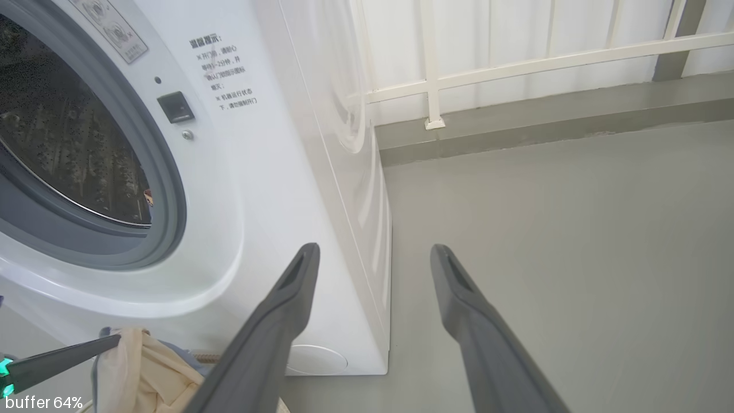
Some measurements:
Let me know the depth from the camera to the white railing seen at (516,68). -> 94.3cm.
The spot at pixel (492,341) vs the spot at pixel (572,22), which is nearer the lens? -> The spot at pixel (492,341).
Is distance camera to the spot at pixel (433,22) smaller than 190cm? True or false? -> True.
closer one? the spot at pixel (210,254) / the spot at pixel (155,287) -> It looks like the spot at pixel (210,254) is nearer.
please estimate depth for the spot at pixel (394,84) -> Looks like 102.3cm.
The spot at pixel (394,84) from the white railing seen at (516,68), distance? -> Approximately 41.9cm.
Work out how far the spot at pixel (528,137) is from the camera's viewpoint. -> Estimated at 95.9cm.
